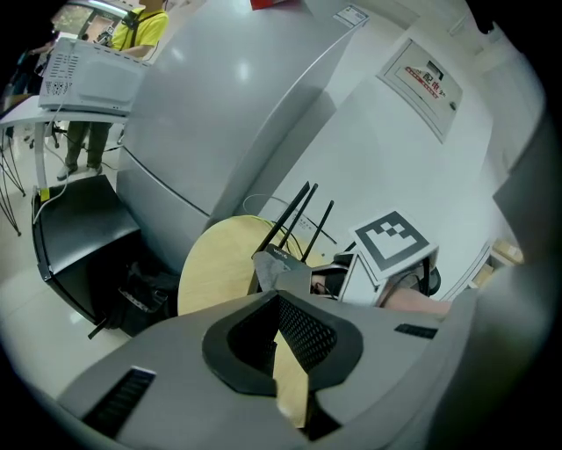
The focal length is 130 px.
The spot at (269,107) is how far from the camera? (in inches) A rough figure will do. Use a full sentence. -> From where the picture was taken, the spot at (269,107) is about 10 inches away.
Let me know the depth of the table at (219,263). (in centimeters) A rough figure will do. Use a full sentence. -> The z-distance from the camera to the table at (219,263) is 24 centimeters.
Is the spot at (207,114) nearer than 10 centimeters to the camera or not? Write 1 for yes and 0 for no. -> 0
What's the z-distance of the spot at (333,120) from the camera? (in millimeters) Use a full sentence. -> The spot at (333,120) appears at a camera distance of 482 millimeters.
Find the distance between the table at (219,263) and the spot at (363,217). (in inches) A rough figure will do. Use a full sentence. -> As the crow flies, the table at (219,263) to the spot at (363,217) is 25 inches.
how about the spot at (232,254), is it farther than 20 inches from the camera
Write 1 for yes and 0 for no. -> 0
